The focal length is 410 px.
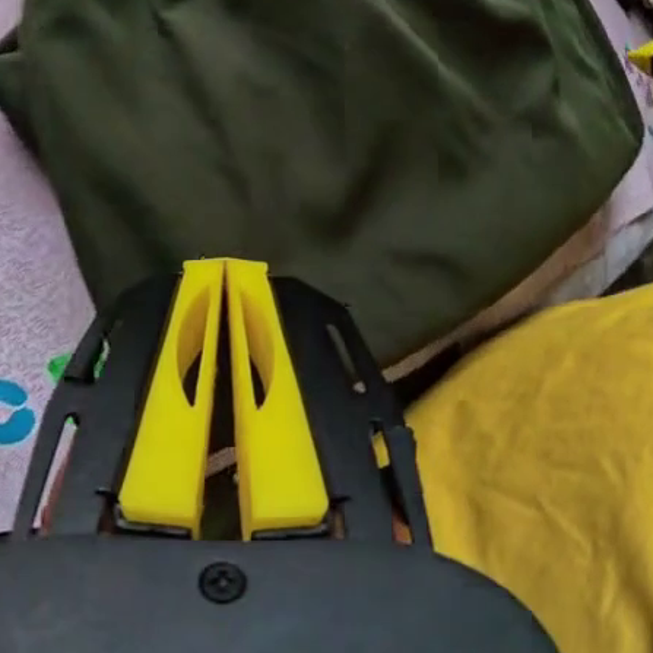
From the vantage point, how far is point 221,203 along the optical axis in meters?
0.222

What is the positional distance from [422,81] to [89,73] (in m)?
0.214

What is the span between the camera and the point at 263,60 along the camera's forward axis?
8.48 inches

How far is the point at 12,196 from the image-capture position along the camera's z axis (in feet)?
0.684

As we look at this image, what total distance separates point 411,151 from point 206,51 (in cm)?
14.5

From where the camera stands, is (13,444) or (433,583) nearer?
(433,583)

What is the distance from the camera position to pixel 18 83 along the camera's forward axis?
6.69 inches

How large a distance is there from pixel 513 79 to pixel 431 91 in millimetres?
88

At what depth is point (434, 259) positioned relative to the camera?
0.888 ft

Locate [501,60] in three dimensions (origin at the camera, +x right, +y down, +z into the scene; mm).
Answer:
(150, -196, 272)

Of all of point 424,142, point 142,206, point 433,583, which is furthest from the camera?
point 424,142

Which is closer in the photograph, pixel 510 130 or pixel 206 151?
pixel 206 151

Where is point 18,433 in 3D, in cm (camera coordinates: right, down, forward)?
(-20.5, 8.2, 22.5)

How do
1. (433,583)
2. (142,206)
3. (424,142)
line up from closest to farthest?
(433,583) < (142,206) < (424,142)

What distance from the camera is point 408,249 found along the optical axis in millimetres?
265

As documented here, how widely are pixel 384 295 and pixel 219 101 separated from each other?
0.156 m

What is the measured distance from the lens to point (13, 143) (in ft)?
0.667

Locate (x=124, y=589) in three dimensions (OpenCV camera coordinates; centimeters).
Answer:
(-2.4, 3.7, 4.5)

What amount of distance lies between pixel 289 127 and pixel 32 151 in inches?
6.96

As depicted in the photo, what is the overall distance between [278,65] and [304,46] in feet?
0.073

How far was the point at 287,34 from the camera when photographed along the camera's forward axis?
215mm

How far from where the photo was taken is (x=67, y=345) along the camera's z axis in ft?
0.779

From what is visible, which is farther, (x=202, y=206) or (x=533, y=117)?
(x=533, y=117)
